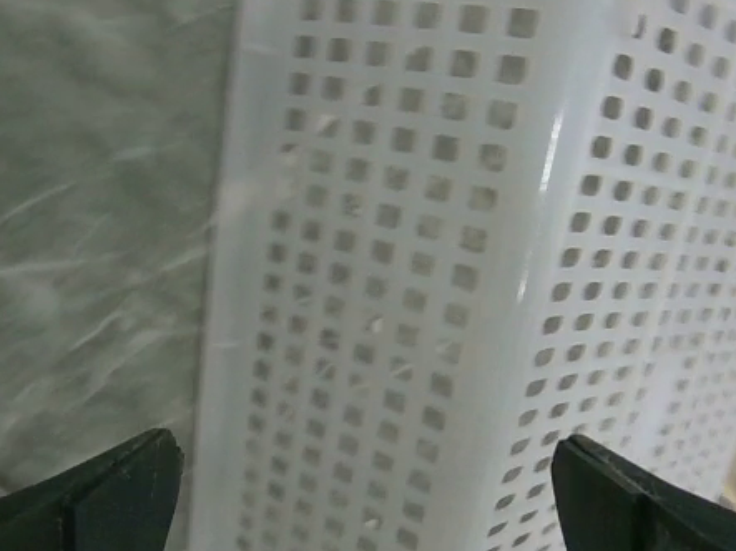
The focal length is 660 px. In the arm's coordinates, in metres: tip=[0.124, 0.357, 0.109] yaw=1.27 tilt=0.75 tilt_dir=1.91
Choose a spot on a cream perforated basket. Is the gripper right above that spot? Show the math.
Cream perforated basket: pixel (524, 199)
Spot straight below the gripper: (201, 306)
Offset right in the picture ~ 0.049 m
Offset up in the picture ~ 0.047 m
Picture right, in the arm's axes = (cos(yaw), sin(yaw)) = (cos(1.27), sin(1.27)) = (0.296, 0.955)
Picture up, in the arm's axes = (-sin(yaw), cos(yaw)) = (-0.955, 0.296)
Move = offset right * picture right + offset up * picture up = 0.049 * (0.296, 0.955) + 0.047 * (-0.955, 0.296) = (-0.030, 0.061) m
Target = tip + move = (0.124, 0.357) + (-0.030, 0.061) = (0.094, 0.418) m
Distance to move = sqrt((-0.030)**2 + 0.061**2) = 0.068 m
Lined up (within 0.02 m)? 0.068 >= 0.02, so no
